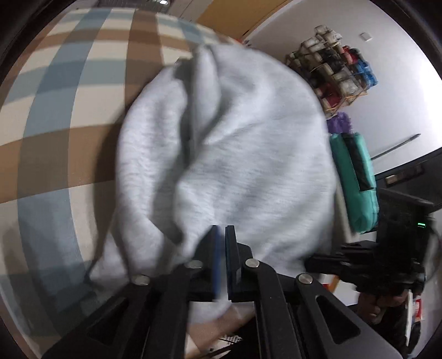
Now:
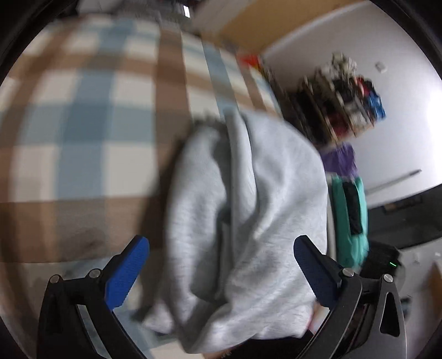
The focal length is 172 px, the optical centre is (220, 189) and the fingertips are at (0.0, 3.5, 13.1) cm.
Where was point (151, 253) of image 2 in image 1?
[110, 183]
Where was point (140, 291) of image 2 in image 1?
[94, 235]
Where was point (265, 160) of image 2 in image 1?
[232, 74]
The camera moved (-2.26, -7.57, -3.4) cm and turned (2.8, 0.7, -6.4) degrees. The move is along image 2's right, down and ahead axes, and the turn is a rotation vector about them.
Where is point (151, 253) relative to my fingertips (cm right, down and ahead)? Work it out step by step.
Same point in image 1: (110, 183)
Lens distortion: too large to triangulate
Depth by eye ≈ 15.6 cm
Right of the camera ≈ -7.0 cm
Down from the camera ≈ 6.5 cm
From the fingertips = (right, down, depth) - fingertips = (-7.0, 6.5, 15.6) - (0.0, 3.5, 13.1) = (-7.0, 3.0, 2.5) cm
Between the fingers? no
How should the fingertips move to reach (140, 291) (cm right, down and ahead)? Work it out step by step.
Same point in image 1: (94, 235)
Lens distortion: too large to triangulate
Depth by eye ≈ 13.6 cm
Right of the camera ≈ -8.0 cm
Down from the camera ≈ 10.2 cm
From the fingertips = (right, down, depth) - fingertips = (-8.0, 10.2, 13.6) - (0.0, 3.5, 13.1) = (-8.0, 6.7, 0.5) cm
Between the fingers? no
